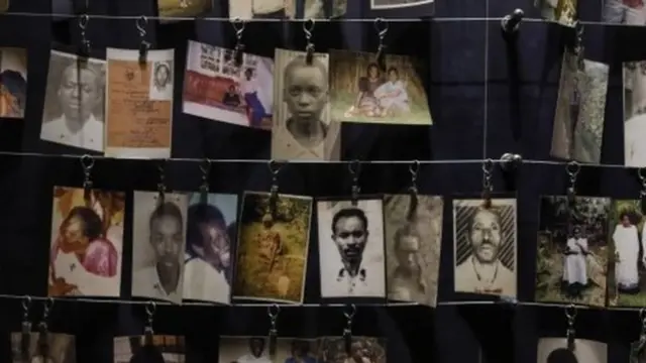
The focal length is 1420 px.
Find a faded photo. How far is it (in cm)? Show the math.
Position in the image: (158, 245)
Edges: (158, 194), (158, 298)
Apparent span = 298 - 194 = 104 px
Real span ≈ 14.5 cm
Distance from the camera = focal length × real span / apparent span = 1420 × 14.5 / 104 = 198.0 cm
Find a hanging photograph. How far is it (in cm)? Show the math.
Position in the image: (303, 109)
Edges: (296, 50), (309, 159)
Apparent span = √((309 - 296)² + (159 - 50)²) = 110 px
Real span ≈ 15.1 cm
Distance from the camera = focal length × real span / apparent span = 1420 × 15.1 / 110 = 194.9 cm
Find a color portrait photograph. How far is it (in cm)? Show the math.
Position in the image: (210, 247)
Edges: (206, 300), (214, 194)
Apparent span = √((214 - 206)² + (300 - 194)²) = 106 px
Real span ≈ 14.8 cm
Distance from the camera = focal length × real span / apparent span = 1420 × 14.8 / 106 = 198.3 cm
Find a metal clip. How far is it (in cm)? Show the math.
Position in the image: (413, 191)
Edges: (412, 221), (415, 160)
Apparent span = √((415 - 412)² + (221 - 160)²) = 61 px
Real span ≈ 8.4 cm
Distance from the camera = focal length × real span / apparent span = 1420 × 8.4 / 61 = 195.5 cm
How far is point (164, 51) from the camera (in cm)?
197.1
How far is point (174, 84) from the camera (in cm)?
197.6
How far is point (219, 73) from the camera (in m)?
1.961
